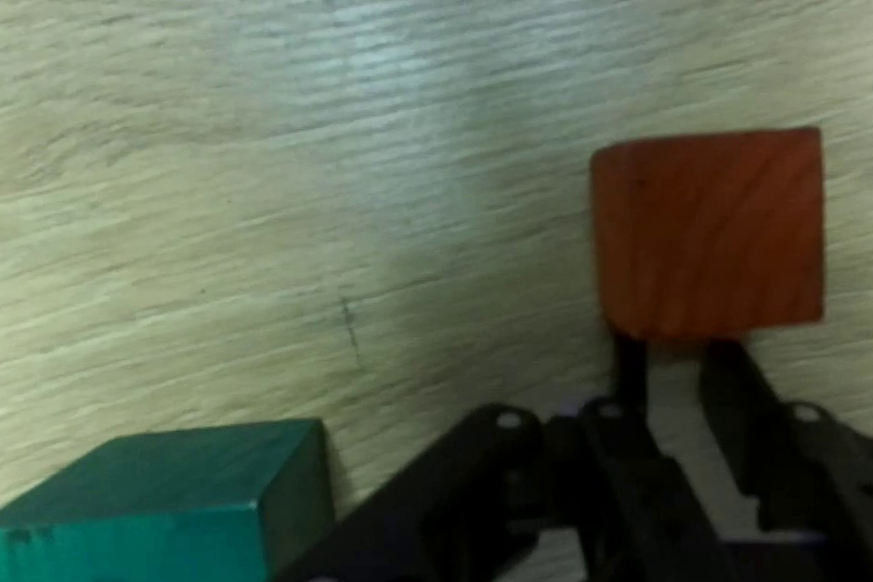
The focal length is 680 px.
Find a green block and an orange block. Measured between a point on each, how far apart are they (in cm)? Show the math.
Green block: at (125, 560), depth ≈ 11.6 cm
Orange block: at (707, 200), depth ≈ 13.0 cm
Difference in the image plane ≈ 12.1 cm
Depth difference = 13.0 - 11.6 = 1.4 cm
Straight-line distance = √(difference in the image plane² + depth difference²) = √(12.1² + 1.4²) = 12.2 cm
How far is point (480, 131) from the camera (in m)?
0.163
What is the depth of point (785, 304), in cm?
13.4
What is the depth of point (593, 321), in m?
0.171
